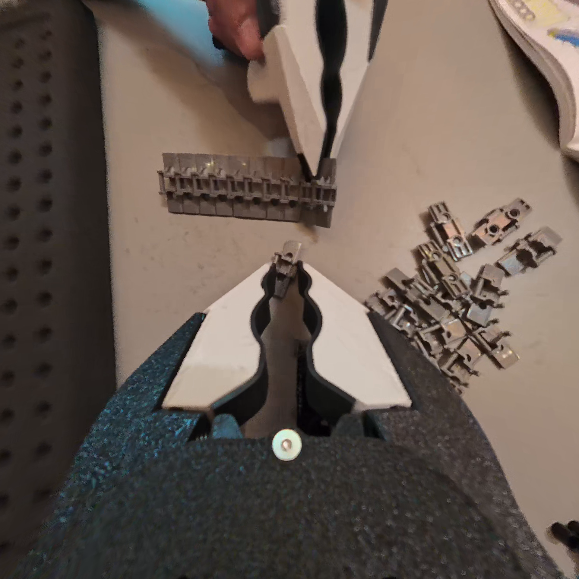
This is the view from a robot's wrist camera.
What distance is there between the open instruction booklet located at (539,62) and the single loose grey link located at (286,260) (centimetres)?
21.2 cm.
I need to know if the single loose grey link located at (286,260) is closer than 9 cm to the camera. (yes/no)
No.
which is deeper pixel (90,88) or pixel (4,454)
Pixel (90,88).
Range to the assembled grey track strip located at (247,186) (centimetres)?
16.0 cm.
